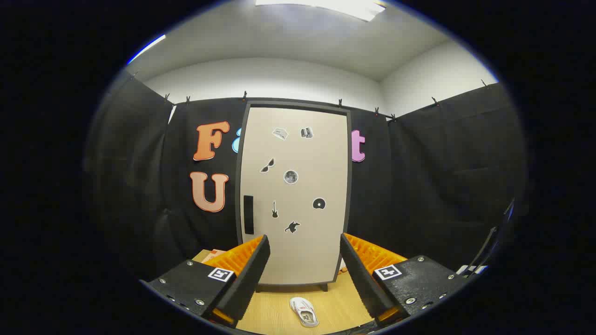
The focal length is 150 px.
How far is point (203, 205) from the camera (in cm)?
85.0
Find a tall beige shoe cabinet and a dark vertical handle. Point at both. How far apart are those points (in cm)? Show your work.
Tall beige shoe cabinet: at (294, 195), depth ≈ 46.8 cm
Dark vertical handle: at (249, 214), depth ≈ 44.0 cm
Offset across the image ≈ 15.6 cm
Depth offset = 46.8 - 44.0 = 2.8 cm
Straight-line distance = sqrt(offset across the image^2 + depth offset^2) = sqrt(15.6^2 + 2.8^2) = 15.8 cm
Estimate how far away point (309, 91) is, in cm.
128.4
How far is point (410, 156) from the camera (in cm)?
105.6
